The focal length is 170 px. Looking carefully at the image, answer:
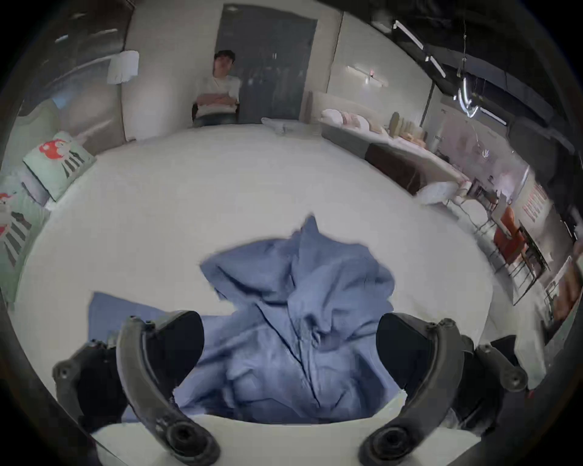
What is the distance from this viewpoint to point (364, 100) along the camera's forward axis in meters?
2.595

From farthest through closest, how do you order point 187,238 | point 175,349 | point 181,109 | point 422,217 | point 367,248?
point 181,109 > point 422,217 > point 367,248 > point 187,238 > point 175,349

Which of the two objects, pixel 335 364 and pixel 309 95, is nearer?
pixel 335 364

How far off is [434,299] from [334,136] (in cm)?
233.6

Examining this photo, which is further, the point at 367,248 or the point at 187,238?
the point at 367,248

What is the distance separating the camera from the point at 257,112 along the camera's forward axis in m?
2.194

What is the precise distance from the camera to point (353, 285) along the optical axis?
0.686 feet

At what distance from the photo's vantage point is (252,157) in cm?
51.4

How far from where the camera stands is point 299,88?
2137mm

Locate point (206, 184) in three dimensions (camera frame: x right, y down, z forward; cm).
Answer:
(-19.8, -11.1, 35.7)

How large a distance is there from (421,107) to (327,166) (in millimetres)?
5527

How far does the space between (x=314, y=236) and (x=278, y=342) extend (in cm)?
16.9

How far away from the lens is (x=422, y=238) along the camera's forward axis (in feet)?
1.131

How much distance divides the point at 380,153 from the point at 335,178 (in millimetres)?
1391

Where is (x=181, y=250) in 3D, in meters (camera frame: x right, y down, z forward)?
(-0.163, 0.027, 0.221)

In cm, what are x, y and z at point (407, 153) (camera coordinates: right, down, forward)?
(135.7, -93.4, 158.9)

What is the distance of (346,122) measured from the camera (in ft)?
7.327

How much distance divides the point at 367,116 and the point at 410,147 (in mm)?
1185

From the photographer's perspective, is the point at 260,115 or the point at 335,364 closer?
the point at 335,364

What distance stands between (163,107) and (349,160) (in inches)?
97.51

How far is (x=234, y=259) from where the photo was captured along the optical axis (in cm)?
22.2

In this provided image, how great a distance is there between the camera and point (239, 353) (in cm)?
14.0

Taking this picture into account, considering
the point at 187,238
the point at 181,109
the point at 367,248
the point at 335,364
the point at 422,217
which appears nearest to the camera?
the point at 335,364
